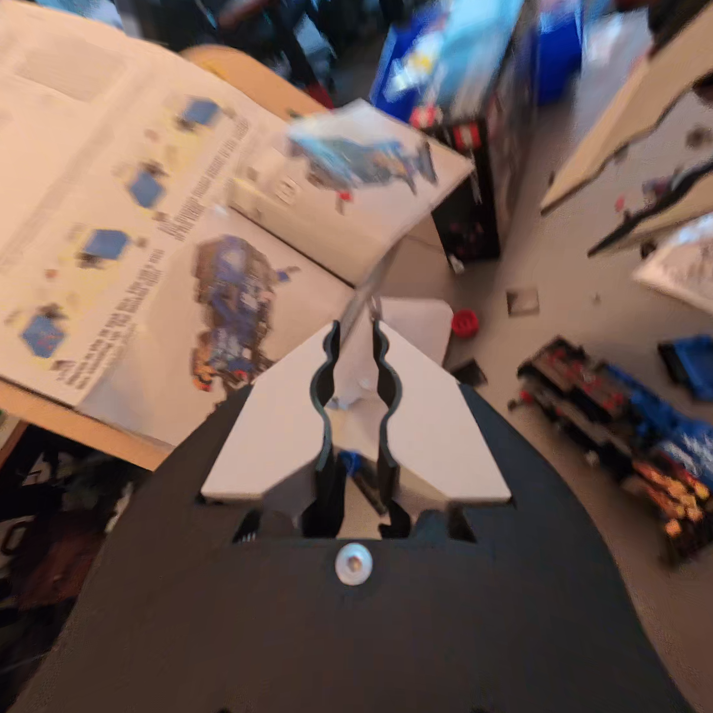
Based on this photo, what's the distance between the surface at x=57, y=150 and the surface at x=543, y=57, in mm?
about 565 mm

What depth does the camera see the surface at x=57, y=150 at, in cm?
about 23 cm

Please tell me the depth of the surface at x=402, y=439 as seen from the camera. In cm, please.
about 8 cm

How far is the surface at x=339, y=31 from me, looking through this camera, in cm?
about 247 cm

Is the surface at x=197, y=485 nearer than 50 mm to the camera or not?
no

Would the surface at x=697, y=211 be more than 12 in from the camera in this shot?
no

